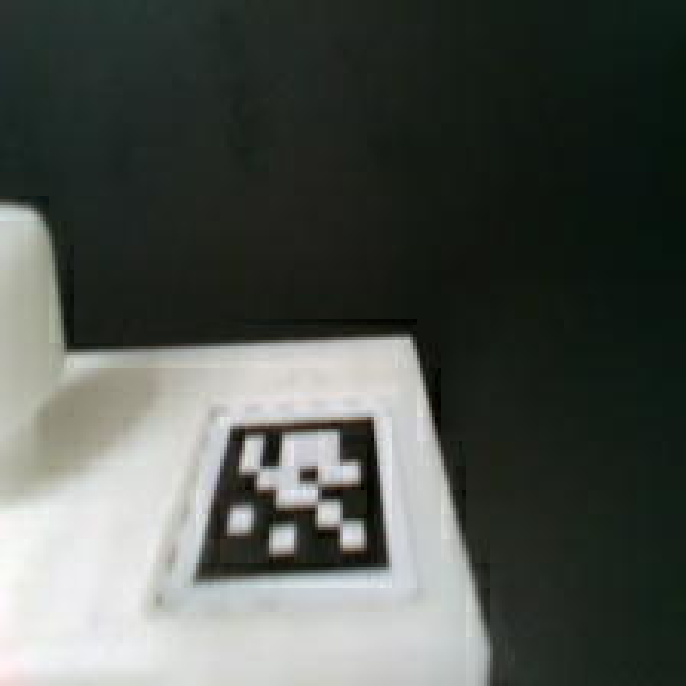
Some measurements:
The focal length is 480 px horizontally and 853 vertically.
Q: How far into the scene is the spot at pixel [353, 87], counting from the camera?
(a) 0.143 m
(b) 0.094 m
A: b
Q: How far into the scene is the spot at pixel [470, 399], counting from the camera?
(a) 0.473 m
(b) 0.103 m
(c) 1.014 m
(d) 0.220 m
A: b
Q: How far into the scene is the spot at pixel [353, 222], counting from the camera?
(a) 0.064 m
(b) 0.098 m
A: b
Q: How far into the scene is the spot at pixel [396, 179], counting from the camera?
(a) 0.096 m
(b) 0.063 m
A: a
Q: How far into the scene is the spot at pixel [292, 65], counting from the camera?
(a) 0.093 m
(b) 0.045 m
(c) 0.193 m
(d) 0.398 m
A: a
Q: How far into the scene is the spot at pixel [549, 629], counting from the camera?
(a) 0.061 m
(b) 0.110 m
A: b
